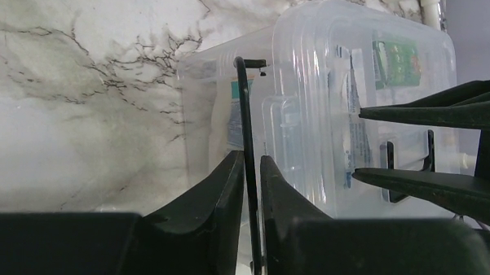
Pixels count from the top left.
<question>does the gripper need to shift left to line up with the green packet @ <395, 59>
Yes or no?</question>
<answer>No.</answer>
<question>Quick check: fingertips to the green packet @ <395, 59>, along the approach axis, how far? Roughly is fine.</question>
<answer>About 4 inches.</answer>
